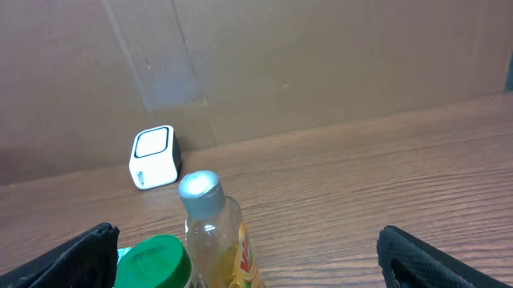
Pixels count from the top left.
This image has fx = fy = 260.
**Question:** Which direction, left or right, do you sweep the green-lidded jar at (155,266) to get it closer to the gripper, as the camera sees it?
**Answer:** right

**Question:** If the robot turned its wrist camera as little as possible so that the green-lidded jar ended up dead centre, would it turn left or right?
**Answer:** left

